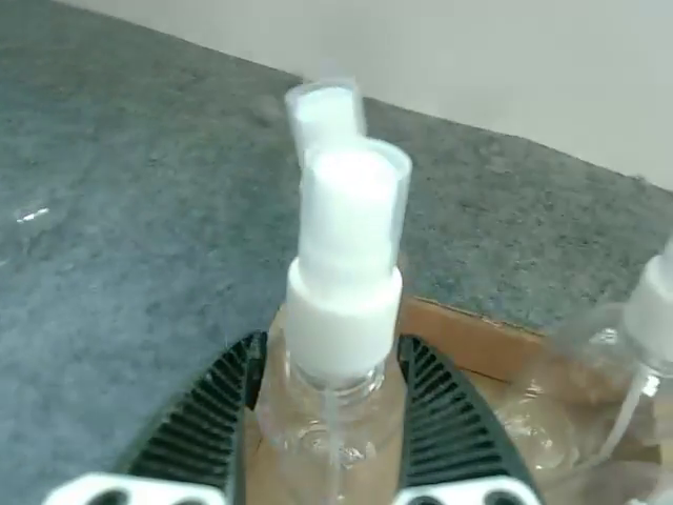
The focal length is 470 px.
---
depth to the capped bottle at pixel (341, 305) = 87 mm.
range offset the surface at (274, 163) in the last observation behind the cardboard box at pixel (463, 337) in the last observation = 97 mm.
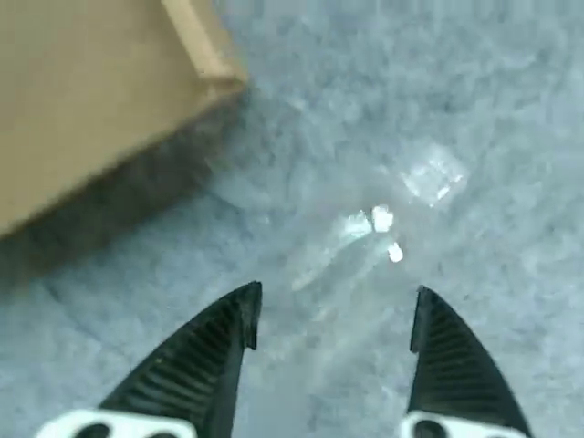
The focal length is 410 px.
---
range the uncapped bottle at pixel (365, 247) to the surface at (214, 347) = 61 mm.
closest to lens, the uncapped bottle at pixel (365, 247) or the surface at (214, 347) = The surface at (214, 347).
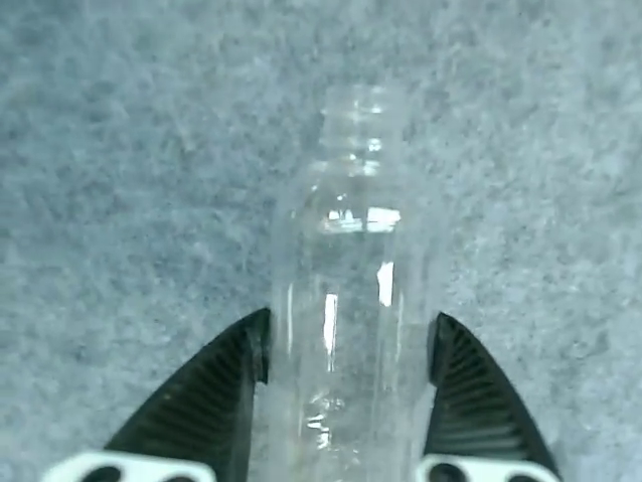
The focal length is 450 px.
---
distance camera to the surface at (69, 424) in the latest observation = 142 mm.
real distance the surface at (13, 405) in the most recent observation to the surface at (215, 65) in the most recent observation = 118 mm.
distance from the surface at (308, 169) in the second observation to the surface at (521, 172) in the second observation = 64 mm.
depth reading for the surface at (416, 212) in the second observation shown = 130 mm.
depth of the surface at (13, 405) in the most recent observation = 140 mm.
